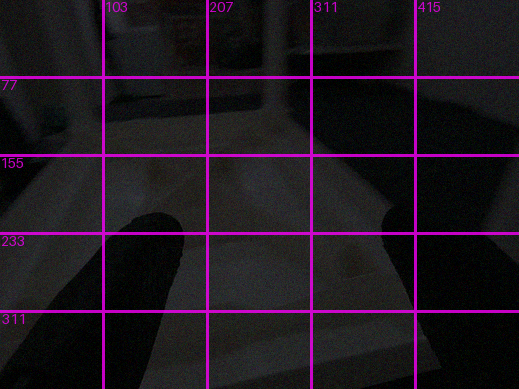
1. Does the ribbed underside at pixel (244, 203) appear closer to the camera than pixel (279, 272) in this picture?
No.
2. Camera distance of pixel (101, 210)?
36 cm.
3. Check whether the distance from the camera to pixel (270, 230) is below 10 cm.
No.
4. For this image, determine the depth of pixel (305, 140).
48 cm.
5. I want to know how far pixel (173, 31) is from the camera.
116 cm.
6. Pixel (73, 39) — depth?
47 cm.
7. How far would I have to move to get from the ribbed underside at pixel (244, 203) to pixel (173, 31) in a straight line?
107 cm.
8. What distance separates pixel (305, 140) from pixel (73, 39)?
36 cm.
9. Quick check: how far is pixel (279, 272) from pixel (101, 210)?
21 cm.
